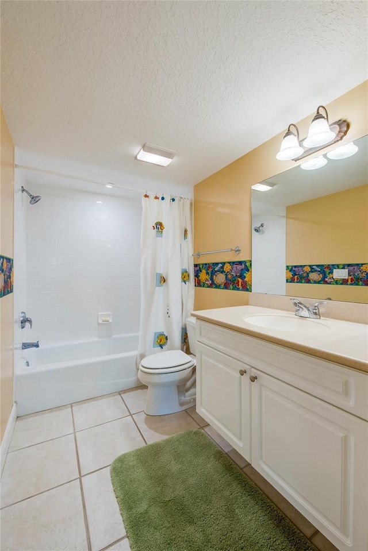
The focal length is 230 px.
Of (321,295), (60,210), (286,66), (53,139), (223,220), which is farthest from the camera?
(60,210)

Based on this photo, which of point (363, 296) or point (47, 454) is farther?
point (47, 454)

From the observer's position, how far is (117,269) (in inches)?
116

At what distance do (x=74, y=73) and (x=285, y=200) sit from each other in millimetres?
1432

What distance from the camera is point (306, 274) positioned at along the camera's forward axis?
1.48 meters

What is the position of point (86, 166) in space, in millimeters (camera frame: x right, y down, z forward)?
(-909, -1013, 2123)

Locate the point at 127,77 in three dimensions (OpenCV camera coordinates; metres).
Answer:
(-0.29, -1.01, 1.16)

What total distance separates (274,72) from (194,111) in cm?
47

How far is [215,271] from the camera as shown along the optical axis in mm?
2260

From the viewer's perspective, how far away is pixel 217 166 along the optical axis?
2.13 metres

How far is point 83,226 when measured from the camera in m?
2.73

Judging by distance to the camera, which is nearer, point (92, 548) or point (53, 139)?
point (92, 548)

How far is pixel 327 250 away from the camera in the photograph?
1358 millimetres

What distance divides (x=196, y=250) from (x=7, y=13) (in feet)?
6.63

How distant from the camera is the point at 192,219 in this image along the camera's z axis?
2.60 meters

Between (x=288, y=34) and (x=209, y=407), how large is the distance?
194cm

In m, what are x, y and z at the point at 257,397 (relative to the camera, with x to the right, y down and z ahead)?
(0.35, 0.58, 1.08)

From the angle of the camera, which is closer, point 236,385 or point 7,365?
point 236,385

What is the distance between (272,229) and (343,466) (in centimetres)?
137

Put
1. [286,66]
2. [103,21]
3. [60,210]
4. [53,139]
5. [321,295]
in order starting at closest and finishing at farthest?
[103,21] → [286,66] → [321,295] → [53,139] → [60,210]

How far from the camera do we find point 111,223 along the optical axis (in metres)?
2.89

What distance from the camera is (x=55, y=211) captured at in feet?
8.48

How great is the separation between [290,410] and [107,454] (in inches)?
47.3
